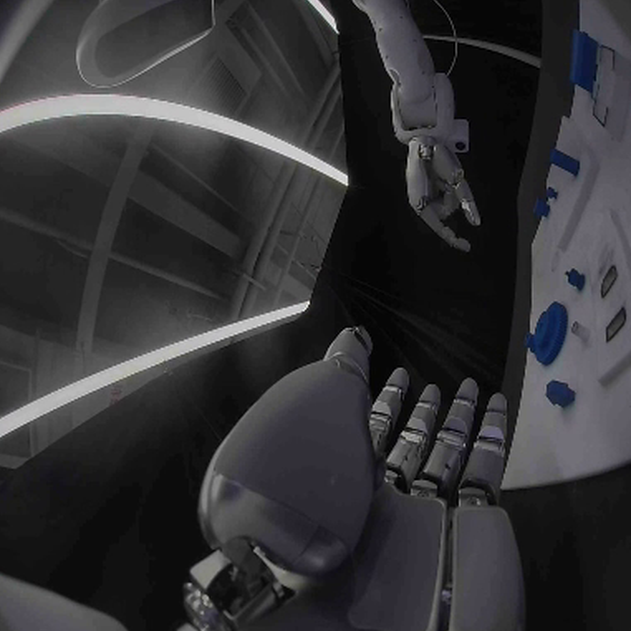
Query: Figure out whether the surface at (429, 322) or the surface at (363, 229) is nearer the camera.
Result: The surface at (429, 322)
Query: camera to the surface at (242, 174) longer than camera to the surface at (381, 115)? True or false?
Result: True
Query: From where this photo was taken, how far away is the surface at (393, 194)?
Result: ~5 ft
Query: depth of the surface at (209, 292)
Result: ~8 ft
Query: Checking: how far is the surface at (363, 91) from my camera right now?
Result: ~4 ft
Query: What's the straight distance from the surface at (242, 174) over to the surface at (429, 322)?
Result: ~7 ft
